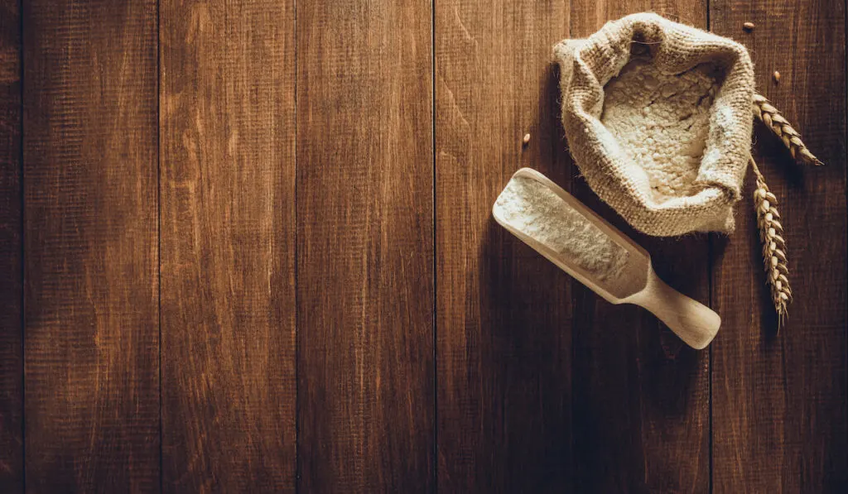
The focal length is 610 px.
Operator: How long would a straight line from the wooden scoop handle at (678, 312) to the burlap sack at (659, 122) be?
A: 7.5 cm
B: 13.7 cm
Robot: B
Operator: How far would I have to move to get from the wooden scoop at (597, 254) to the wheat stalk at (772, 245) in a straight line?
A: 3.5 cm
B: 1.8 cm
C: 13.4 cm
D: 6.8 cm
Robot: C
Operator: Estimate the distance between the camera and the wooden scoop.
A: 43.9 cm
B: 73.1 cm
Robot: A
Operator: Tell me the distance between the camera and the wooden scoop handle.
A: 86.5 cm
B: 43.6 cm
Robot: B
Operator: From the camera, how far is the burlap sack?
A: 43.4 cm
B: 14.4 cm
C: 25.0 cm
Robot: A
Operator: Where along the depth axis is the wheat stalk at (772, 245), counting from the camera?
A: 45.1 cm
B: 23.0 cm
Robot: A
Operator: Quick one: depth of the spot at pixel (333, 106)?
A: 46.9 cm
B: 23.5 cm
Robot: A
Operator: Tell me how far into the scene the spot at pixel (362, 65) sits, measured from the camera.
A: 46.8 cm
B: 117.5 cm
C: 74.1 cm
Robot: A
